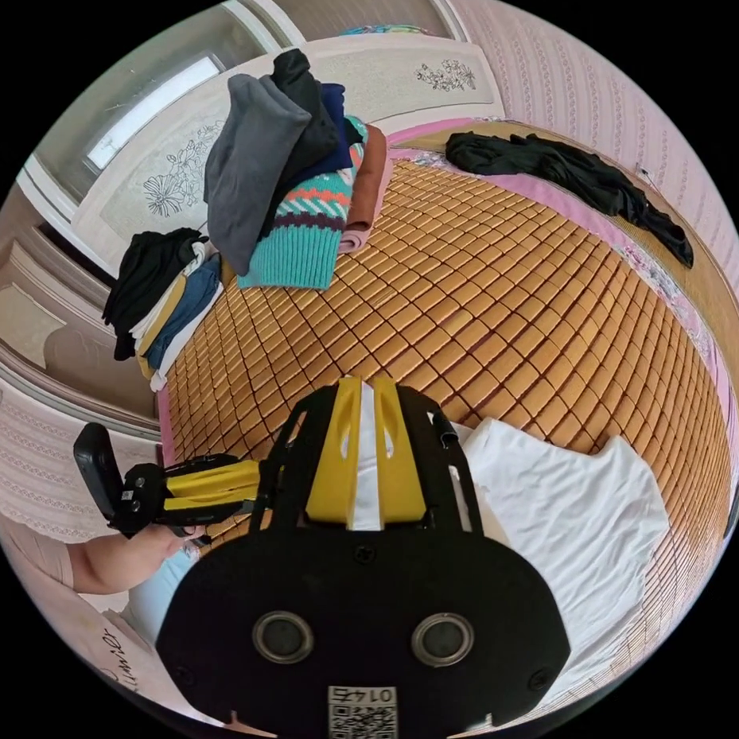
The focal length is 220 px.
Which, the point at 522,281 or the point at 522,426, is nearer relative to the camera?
the point at 522,426

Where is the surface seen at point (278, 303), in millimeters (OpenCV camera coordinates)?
(-150, -109, 341)

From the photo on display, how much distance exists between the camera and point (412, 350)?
0.766 feet

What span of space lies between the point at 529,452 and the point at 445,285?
0.665 feet

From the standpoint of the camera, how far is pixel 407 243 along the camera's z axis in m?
0.306

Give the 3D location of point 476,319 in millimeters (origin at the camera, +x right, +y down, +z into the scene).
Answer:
(117, -56, 226)

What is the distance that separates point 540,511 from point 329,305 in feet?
1.124

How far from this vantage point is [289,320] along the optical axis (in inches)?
12.54

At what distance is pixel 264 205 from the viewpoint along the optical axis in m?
0.209

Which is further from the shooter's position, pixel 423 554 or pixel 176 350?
pixel 176 350

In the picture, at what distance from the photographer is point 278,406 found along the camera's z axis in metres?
0.261

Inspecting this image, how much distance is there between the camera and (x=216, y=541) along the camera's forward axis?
8.21 inches

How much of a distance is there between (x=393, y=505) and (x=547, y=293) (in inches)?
11.28

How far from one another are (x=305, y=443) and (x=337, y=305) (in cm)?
24.7

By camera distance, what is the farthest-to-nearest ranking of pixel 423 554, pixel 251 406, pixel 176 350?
1. pixel 176 350
2. pixel 251 406
3. pixel 423 554

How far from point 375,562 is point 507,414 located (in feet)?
0.616

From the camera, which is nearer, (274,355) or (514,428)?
(514,428)

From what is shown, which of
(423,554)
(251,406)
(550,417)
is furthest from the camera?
(251,406)

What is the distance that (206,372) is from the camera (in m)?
0.343

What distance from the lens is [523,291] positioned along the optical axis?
0.220 metres

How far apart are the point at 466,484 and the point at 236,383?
332mm

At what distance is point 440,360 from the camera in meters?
0.220

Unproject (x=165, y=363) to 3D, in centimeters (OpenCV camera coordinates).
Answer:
(-48.1, -2.1, 39.4)
